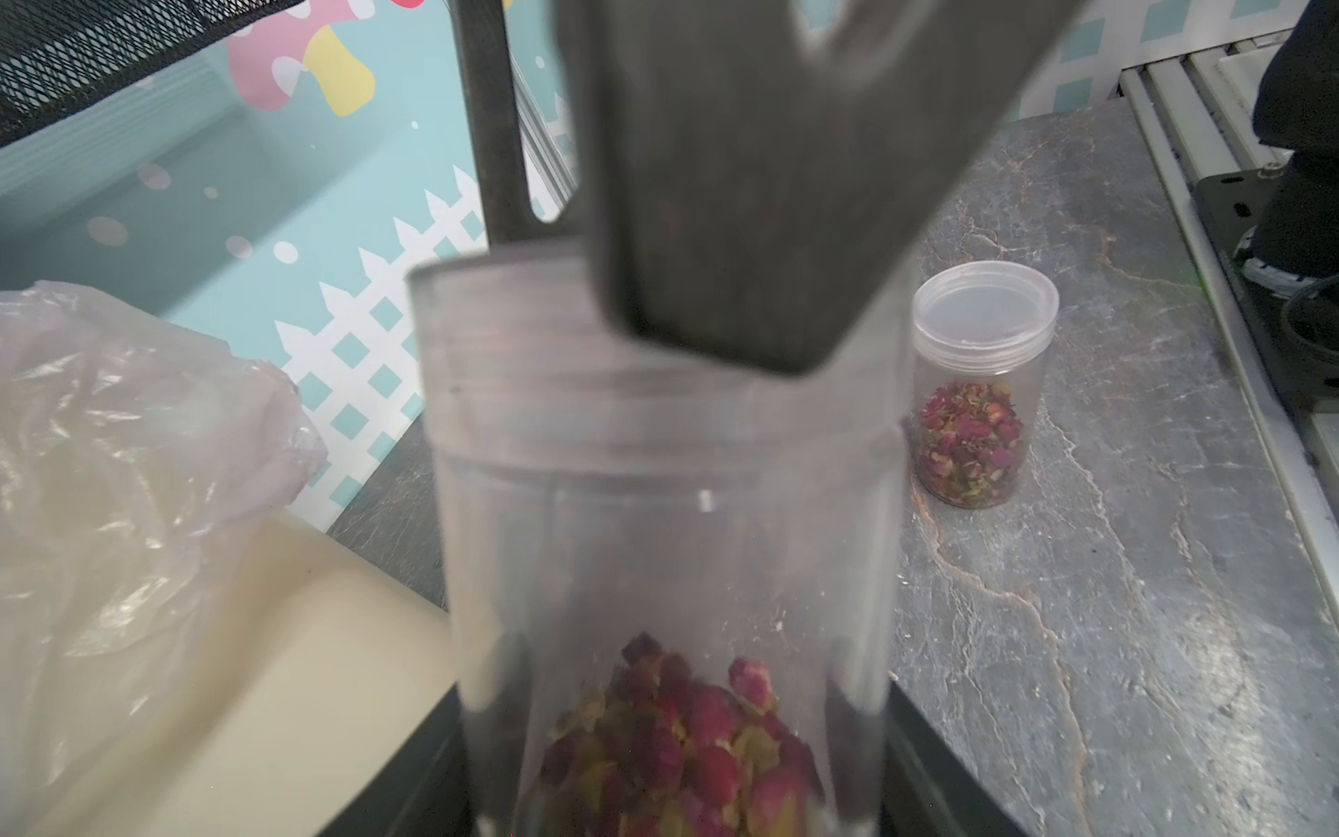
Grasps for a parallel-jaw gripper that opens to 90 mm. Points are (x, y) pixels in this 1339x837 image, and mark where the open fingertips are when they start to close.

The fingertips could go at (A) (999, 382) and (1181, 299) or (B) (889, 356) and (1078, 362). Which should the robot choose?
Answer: B

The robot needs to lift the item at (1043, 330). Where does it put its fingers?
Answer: [[890, 353], [1078, 359]]

